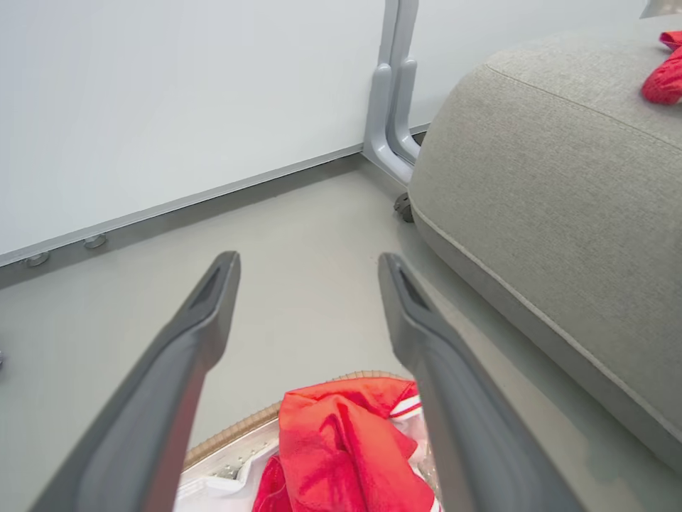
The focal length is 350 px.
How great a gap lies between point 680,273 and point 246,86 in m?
0.545

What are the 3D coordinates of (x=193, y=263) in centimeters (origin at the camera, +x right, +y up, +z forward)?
(-25.4, -1.3, 57.4)

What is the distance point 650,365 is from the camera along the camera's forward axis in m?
0.352

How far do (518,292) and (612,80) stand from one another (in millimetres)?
241

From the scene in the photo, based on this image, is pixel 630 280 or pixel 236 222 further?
pixel 236 222

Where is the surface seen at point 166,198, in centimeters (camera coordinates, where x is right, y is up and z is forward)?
(-29.2, 9.8, 54.8)

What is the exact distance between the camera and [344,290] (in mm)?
572

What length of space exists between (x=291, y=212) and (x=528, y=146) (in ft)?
1.400

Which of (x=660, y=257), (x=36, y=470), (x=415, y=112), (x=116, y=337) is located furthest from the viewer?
(x=415, y=112)

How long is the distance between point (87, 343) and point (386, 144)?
63.9 centimetres

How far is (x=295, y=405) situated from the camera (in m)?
0.283

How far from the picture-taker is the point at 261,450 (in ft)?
1.020

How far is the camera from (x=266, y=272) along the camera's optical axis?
57.9cm

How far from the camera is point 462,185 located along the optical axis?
0.453 metres

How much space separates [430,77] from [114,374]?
0.790 meters

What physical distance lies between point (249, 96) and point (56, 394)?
0.503 m

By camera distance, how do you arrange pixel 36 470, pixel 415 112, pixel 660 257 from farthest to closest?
pixel 415 112 > pixel 36 470 > pixel 660 257

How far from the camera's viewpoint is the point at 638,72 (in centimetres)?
35.3

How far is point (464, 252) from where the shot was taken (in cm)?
49.1

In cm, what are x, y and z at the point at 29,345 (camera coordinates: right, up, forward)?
(-44.9, -13.1, 44.4)

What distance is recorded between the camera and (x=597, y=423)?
1.554 feet

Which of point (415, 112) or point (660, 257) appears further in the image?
point (415, 112)
